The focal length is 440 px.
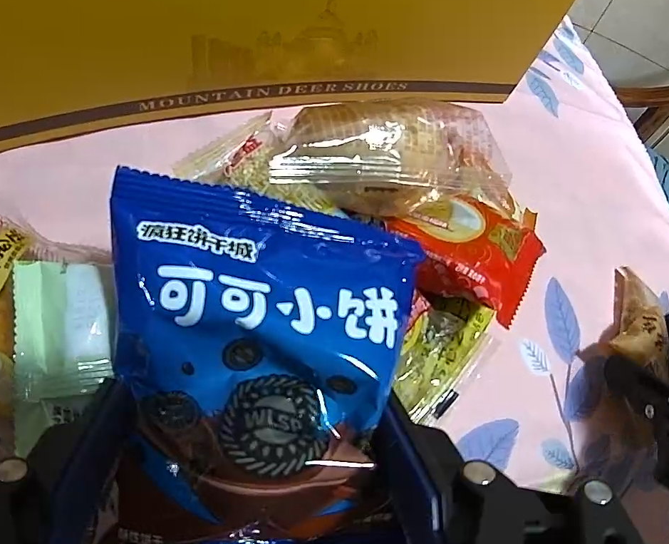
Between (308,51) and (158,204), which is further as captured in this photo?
(308,51)

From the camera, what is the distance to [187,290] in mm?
92

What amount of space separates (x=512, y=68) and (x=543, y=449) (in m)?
0.21

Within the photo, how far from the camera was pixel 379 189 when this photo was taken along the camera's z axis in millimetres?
145

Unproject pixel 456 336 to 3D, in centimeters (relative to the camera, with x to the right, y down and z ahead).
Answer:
(4.5, 2.3, 15.3)

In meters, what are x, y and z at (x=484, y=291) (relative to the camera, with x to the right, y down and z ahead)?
(0.051, 0.006, 0.141)

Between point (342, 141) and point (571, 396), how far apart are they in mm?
169

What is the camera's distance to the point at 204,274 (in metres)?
0.09

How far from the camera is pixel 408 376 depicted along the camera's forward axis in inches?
5.67

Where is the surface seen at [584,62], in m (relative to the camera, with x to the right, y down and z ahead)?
(0.259, -0.199, 0.346)

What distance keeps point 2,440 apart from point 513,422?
21.4 cm

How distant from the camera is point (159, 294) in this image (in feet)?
0.30

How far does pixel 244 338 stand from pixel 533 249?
13.2 cm

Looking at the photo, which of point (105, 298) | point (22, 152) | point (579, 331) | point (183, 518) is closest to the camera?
point (183, 518)

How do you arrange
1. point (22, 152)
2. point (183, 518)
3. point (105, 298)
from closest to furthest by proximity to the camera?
1. point (183, 518)
2. point (105, 298)
3. point (22, 152)

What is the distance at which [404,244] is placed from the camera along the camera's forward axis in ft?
0.37

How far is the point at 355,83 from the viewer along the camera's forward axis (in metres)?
0.22

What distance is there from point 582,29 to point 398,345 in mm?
628

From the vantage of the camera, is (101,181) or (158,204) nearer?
(158,204)

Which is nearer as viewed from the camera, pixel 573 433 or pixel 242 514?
pixel 242 514

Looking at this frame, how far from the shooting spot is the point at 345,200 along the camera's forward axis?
145 mm

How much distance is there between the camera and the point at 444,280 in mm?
148

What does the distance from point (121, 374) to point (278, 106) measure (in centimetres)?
16.8
